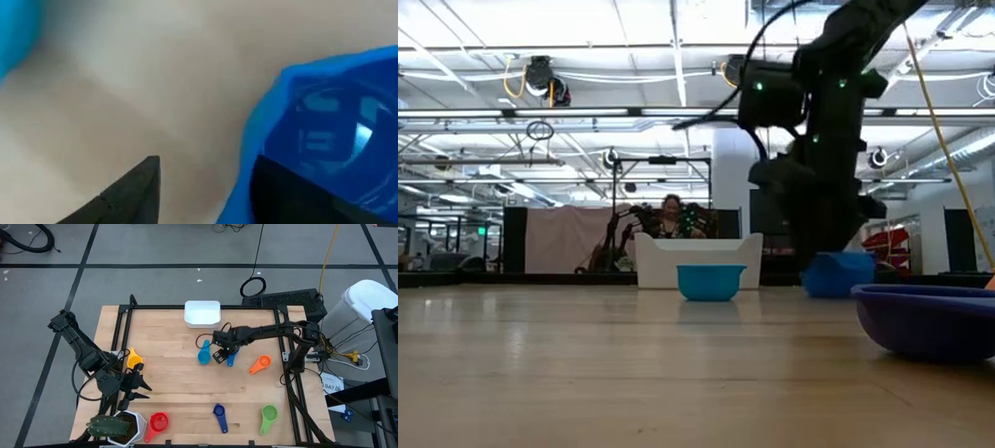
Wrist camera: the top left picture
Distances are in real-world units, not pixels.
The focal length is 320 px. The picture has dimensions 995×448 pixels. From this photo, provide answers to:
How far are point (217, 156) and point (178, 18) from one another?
5.7 centimetres

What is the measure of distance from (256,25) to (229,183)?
2.56 inches

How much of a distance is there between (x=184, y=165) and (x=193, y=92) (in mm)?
31

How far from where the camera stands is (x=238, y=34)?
0.402 feet

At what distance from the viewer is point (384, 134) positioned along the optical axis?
0.392 ft

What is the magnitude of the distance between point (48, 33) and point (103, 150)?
5.4 centimetres

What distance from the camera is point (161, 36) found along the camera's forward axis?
124mm

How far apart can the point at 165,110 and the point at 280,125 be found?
0.046 m

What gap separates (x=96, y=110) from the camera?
13.1cm

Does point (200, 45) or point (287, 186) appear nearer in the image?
point (287, 186)

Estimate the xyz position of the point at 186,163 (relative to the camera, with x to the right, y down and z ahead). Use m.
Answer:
(-0.006, 0.022, 0.134)

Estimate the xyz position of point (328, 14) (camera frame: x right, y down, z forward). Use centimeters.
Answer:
(4.7, -3.5, 11.9)

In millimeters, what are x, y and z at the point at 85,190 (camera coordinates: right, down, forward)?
(-52, 36, 140)

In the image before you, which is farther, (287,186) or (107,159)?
(107,159)

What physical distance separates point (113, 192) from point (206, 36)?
0.073 metres

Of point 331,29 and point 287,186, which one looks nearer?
point 287,186

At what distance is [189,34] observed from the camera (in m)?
0.123

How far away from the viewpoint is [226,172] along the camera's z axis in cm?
13.4

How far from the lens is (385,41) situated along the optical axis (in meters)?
0.120

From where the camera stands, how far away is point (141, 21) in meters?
0.123

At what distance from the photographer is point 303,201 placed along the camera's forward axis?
0.239ft
